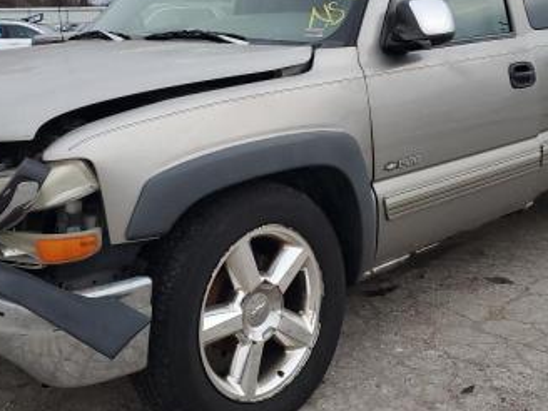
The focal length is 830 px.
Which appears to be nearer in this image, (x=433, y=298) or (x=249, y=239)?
(x=249, y=239)

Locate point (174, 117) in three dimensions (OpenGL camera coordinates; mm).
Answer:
(-298, 263, -2483)

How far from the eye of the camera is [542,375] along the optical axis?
327 cm

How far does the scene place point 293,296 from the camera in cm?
297

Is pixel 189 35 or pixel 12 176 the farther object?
pixel 189 35

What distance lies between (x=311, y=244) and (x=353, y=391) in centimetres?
63

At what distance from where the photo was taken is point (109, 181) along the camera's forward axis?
2.32m

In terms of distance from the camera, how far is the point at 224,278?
2738 millimetres

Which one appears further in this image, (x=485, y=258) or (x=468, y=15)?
(x=485, y=258)

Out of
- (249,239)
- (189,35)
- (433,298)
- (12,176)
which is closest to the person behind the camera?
(12,176)

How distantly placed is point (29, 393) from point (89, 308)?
1077 mm

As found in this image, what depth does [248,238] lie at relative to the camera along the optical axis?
2675 millimetres

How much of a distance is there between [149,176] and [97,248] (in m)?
0.25

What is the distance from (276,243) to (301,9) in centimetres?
102

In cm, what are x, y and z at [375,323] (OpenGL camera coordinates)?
(45, -52, -378)

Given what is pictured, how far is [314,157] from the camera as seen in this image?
2816mm

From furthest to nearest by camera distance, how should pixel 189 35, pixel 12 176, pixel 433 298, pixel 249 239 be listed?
pixel 433 298
pixel 189 35
pixel 249 239
pixel 12 176

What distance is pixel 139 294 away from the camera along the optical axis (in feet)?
7.84

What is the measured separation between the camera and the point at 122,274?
2.45 metres

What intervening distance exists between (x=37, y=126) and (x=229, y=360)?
41.7 inches

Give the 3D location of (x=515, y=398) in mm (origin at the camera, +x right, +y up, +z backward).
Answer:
(873, -694, -3094)

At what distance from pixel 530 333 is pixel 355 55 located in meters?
1.49

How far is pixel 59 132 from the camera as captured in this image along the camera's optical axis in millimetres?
2409
